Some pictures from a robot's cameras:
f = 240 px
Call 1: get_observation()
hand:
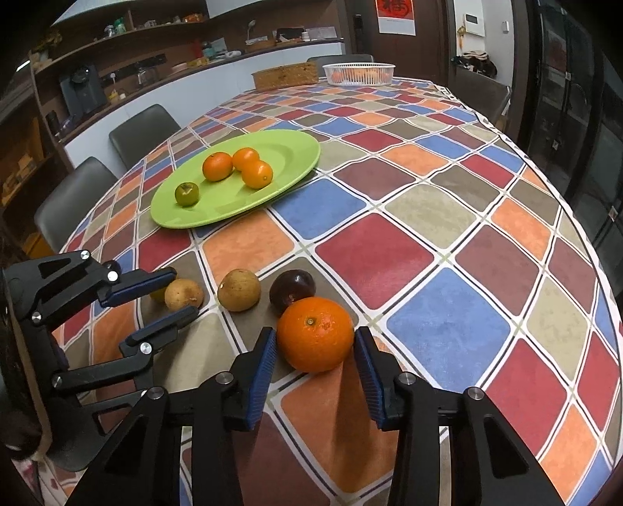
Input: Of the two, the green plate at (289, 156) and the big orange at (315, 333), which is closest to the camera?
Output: Checking the green plate at (289, 156) against the big orange at (315, 333), the one with less depth is the big orange.
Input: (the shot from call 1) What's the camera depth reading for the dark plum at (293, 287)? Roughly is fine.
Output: Relative to the camera, the dark plum at (293, 287) sits at a depth of 5 inches.
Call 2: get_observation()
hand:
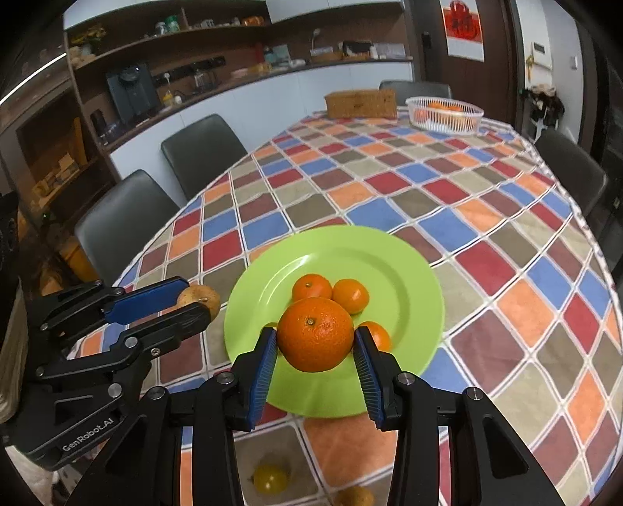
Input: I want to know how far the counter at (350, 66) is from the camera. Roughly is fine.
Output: The camera sees the counter at (350, 66) at a depth of 50 inches.
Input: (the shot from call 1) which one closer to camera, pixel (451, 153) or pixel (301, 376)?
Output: Between pixel (451, 153) and pixel (301, 376), the lens is nearest to pixel (301, 376).
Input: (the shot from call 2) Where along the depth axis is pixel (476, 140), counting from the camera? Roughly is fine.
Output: The z-distance from the camera to pixel (476, 140) is 19 inches.
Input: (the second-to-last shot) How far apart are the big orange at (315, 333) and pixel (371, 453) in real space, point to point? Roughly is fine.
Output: The big orange at (315, 333) and pixel (371, 453) are 3 inches apart.
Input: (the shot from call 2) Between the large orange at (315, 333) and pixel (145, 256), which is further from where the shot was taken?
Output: Checking pixel (145, 256) against the large orange at (315, 333), the farther from the camera turns out to be pixel (145, 256).
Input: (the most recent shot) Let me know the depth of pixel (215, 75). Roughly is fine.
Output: Judging by eye, pixel (215, 75) is 44 inches from the camera.
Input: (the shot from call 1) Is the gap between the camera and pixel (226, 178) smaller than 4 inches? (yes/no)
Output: No.
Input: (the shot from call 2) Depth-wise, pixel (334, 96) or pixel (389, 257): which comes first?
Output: Of pixel (334, 96) and pixel (389, 257), nearest the camera position is pixel (389, 257).
